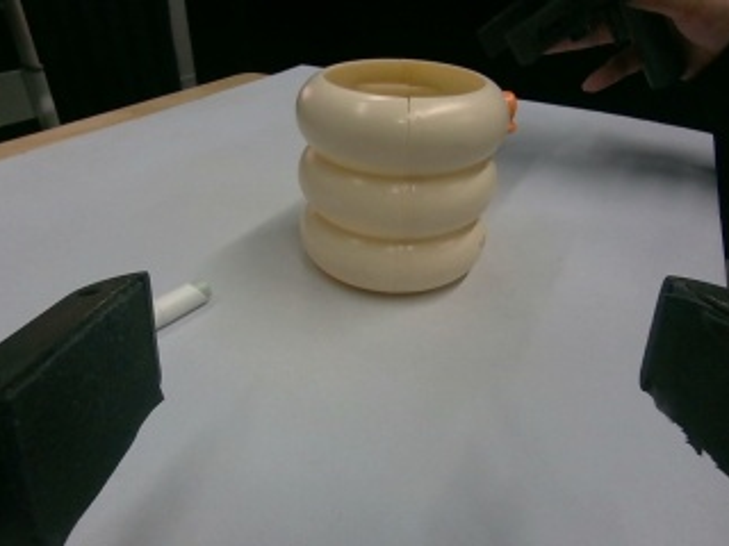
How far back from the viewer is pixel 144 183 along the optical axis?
36.5 cm

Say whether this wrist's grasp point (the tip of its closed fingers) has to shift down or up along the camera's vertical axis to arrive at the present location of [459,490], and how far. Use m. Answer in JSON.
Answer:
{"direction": "down", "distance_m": 0.068}

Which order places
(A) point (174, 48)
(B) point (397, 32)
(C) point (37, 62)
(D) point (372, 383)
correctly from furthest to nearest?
(A) point (174, 48) > (C) point (37, 62) > (B) point (397, 32) > (D) point (372, 383)

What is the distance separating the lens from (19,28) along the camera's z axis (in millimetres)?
1494

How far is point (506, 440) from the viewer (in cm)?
19.0

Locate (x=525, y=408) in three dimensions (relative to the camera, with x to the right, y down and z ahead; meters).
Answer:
(0.066, 0.055, 0.203)

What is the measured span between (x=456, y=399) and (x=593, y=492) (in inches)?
2.29

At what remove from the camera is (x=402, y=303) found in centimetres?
25.7

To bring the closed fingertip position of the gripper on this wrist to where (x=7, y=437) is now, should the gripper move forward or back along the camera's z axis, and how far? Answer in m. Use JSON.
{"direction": "back", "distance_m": 0.060}

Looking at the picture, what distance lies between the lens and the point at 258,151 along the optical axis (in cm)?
42.4

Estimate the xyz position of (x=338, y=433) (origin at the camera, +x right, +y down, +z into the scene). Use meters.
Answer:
(-0.010, 0.061, 0.189)

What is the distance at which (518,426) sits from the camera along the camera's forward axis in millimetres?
196

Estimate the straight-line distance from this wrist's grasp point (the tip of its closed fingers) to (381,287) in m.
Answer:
0.138

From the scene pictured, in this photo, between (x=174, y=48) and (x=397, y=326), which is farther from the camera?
(x=174, y=48)

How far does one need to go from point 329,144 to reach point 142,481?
15.3 centimetres

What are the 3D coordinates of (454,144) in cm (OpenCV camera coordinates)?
(3.8, -5.5, 21.3)

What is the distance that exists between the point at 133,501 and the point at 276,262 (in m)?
0.150

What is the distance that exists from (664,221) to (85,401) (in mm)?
381

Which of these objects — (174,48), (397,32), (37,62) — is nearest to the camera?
(397,32)

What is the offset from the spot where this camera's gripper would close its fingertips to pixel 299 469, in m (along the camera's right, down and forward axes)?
(-0.030, 0.063, 0.061)

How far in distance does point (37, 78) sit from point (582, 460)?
6.285ft

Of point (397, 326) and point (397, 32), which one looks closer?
point (397, 326)

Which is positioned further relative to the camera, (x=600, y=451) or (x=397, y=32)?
(x=397, y=32)

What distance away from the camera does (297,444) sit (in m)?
0.183

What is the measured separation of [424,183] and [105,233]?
0.206 m

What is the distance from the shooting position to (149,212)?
1.076 ft

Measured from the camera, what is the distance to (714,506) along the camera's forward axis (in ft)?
0.563
